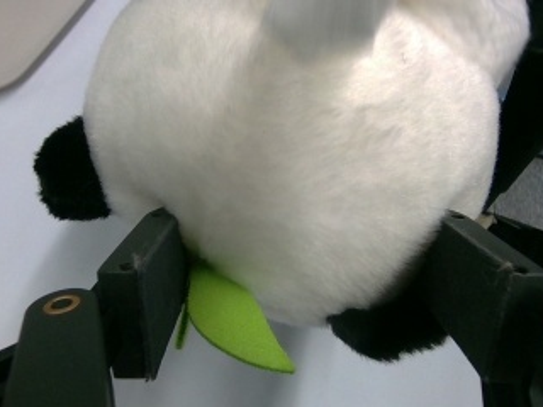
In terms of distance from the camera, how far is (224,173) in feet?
0.287

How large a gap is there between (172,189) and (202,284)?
0.024 meters

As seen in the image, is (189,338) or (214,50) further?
(189,338)

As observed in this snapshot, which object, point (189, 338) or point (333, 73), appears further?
point (189, 338)

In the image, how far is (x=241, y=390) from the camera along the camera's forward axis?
16.9cm

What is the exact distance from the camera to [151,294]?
0.074m

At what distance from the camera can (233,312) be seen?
0.082 metres

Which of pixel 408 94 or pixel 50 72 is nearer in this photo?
pixel 408 94

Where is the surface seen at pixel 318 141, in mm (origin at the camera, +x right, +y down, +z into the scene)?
(10, -14, 82)

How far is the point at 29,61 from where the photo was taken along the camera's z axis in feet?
0.767

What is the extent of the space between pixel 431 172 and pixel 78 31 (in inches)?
11.17

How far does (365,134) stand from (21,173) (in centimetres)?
20.7

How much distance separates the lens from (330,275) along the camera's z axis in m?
0.080

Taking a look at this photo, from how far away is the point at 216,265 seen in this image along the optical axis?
90mm

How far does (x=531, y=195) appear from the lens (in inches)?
49.00

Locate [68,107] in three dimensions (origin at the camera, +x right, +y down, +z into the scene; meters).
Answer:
(-0.129, -0.061, 0.233)

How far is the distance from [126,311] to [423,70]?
0.270 ft

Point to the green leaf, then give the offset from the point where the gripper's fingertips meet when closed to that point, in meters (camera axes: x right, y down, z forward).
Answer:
[238, 323], offset (-0.016, 0.019, -0.033)
